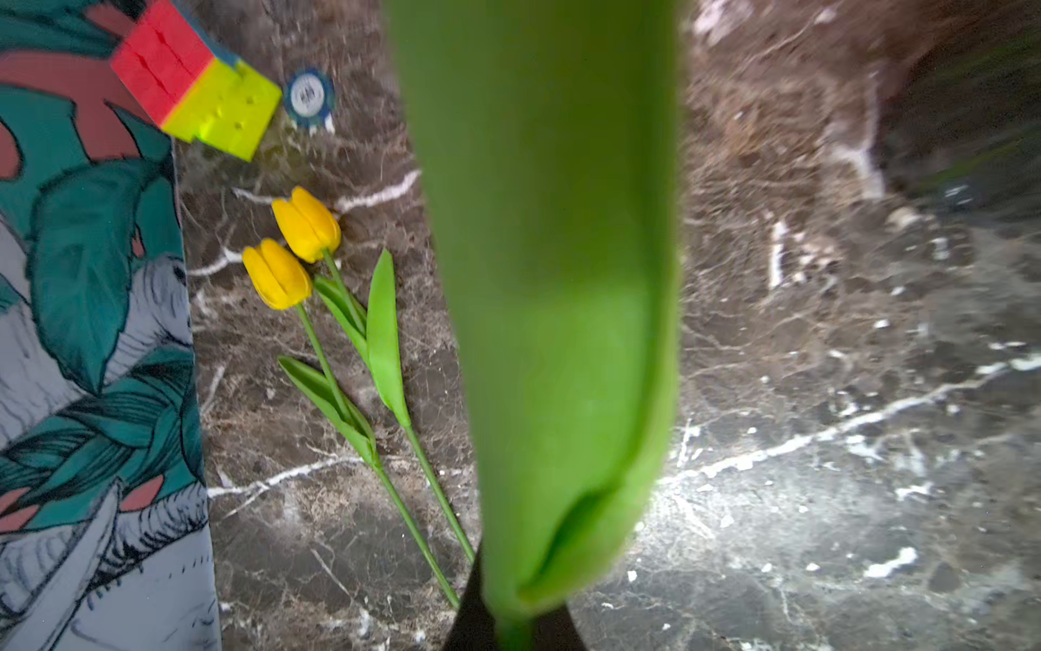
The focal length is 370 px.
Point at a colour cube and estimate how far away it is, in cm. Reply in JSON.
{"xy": [191, 83], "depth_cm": 21.9}
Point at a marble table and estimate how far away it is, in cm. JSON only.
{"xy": [788, 452], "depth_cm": 22.6}
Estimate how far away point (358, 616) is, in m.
0.27
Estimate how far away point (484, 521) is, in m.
0.24
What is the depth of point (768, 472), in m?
0.23
